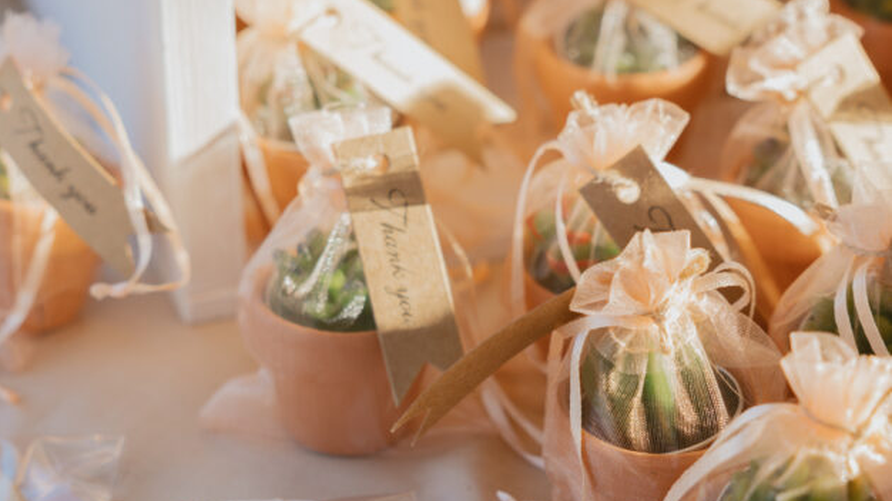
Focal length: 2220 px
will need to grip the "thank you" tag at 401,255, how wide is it ~21 mm
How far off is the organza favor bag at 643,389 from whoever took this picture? ~566 mm
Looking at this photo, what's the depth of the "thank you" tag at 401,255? ~606 mm
